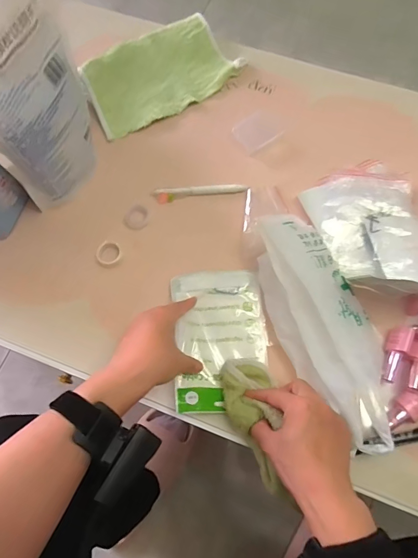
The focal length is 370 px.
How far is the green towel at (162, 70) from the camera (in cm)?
60.0
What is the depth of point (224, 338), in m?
0.45
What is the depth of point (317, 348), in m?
0.41
